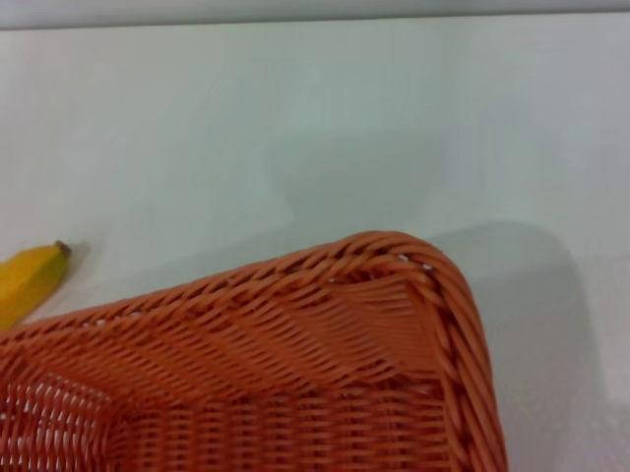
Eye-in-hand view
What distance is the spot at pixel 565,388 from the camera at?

Depth: 287 mm.

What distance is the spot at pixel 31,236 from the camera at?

Depth: 465 mm.

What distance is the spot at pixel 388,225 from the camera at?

Depth: 352 mm.

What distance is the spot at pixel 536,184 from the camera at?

Depth: 326 mm.

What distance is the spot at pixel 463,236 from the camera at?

Depth: 332 mm.

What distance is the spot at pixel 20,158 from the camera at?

Depth: 500 mm.

